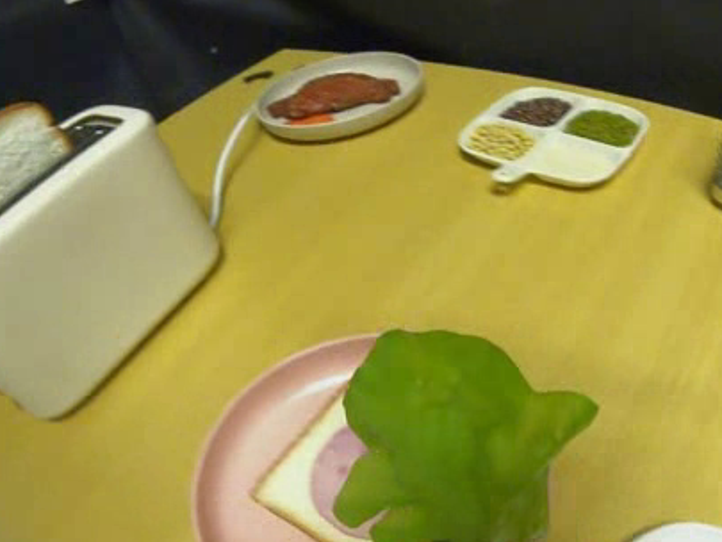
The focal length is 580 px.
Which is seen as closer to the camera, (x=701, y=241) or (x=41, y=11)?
(x=701, y=241)

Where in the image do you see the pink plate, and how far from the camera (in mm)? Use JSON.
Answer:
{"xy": [239, 528], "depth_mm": 285}

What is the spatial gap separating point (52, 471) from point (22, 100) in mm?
880

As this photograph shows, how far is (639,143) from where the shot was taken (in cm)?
48.0

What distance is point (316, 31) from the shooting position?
34.37 inches

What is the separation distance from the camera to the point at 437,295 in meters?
0.412

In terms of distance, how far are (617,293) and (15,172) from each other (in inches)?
17.53

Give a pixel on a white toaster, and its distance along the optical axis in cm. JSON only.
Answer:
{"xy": [70, 261], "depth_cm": 37.1}

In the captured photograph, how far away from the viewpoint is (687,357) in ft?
1.049

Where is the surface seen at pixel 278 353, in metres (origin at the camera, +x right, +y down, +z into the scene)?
(-0.059, 0.065, 0.404)

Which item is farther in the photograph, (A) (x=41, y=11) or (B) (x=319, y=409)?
(A) (x=41, y=11)

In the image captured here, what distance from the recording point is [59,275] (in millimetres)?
367

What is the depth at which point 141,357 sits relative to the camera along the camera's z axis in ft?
1.431

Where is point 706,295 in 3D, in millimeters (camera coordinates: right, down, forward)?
(236, 15, 351)

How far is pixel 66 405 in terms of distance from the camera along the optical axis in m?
0.401

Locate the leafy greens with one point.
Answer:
(453, 439)

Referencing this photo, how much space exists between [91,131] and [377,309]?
0.273 m

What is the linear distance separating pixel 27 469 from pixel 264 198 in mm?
350

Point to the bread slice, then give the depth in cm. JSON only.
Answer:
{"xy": [302, 484], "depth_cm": 28.2}

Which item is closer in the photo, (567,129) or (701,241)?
(701,241)

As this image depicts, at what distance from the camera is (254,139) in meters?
0.657
